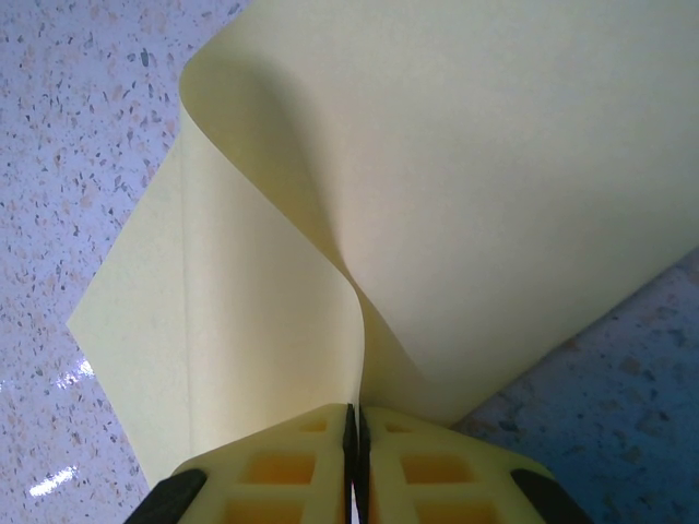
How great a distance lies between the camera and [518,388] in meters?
0.078

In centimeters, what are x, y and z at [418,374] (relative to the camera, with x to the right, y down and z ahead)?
(1.4, 2.2, 8.6)

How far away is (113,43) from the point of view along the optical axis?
0.408 ft

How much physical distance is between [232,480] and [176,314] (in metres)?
0.070

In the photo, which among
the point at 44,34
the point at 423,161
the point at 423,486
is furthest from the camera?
the point at 44,34

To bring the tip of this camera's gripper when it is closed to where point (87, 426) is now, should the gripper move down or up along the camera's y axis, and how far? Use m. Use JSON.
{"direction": "down", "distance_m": 0.020}

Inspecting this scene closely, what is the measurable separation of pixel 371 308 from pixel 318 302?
0.013 m

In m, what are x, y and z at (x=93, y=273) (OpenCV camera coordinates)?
(-0.083, 0.002, 0.137)

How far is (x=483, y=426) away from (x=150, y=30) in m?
0.130

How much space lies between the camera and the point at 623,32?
66 millimetres

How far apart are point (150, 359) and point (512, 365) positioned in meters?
0.102

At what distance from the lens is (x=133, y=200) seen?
125mm

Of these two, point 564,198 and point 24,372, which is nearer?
point 564,198

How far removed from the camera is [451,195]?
8.0 centimetres

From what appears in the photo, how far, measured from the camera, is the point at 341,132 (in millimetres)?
89

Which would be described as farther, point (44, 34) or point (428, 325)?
point (44, 34)

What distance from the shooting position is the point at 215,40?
0.104 metres

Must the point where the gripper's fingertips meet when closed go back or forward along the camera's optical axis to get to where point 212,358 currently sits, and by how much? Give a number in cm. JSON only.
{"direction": "forward", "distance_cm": 1.9}

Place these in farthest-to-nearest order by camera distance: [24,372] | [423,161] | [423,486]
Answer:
[24,372]
[423,161]
[423,486]

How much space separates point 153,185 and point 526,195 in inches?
3.87

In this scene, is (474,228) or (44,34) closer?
(474,228)

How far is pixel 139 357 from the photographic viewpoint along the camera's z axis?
129mm

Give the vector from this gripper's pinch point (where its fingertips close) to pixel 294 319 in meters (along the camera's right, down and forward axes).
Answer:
(-0.015, -0.022, 0.006)

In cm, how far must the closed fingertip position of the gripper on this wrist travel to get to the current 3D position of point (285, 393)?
2.0

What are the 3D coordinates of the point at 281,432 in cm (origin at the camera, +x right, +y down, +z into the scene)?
(-1.2, 2.9, 7.5)

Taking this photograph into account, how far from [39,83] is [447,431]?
0.549 feet

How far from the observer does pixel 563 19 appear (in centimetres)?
6.9
